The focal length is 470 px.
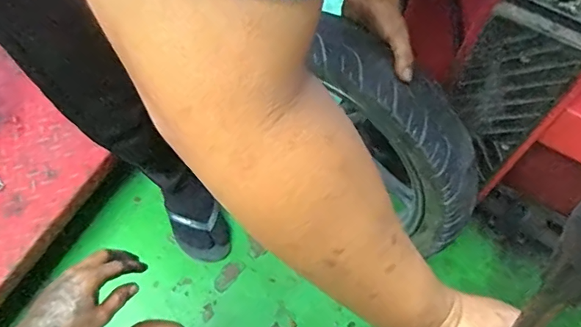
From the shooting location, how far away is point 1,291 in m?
0.765

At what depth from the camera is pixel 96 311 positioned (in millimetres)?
520

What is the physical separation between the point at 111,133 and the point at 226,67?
1.661 ft

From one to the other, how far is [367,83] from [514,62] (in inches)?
7.05

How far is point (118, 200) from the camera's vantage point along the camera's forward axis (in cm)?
101.5

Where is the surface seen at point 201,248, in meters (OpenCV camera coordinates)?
(-0.183, 0.175, 0.944)

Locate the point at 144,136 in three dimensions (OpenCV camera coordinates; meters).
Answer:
(-0.209, -0.037, 0.671)

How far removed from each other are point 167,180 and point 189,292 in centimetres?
22.5

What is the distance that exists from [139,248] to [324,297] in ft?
1.278

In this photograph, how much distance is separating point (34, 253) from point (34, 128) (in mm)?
260

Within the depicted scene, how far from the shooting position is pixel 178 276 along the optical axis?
3.015 ft

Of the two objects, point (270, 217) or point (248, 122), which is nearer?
point (248, 122)

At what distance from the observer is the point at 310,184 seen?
0.235 metres

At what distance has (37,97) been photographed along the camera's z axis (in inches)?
38.46

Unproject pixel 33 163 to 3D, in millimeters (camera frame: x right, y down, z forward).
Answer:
(-486, 2, 880)

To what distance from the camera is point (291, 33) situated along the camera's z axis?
0.193 m

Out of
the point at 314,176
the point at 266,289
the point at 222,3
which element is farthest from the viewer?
the point at 266,289

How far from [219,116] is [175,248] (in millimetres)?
810

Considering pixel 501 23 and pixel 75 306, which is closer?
pixel 75 306

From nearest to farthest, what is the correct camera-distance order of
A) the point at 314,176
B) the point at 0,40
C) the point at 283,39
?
the point at 283,39 → the point at 314,176 → the point at 0,40

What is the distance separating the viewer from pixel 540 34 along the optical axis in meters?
0.557

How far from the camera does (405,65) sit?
0.578 metres

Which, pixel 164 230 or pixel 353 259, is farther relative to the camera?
pixel 164 230
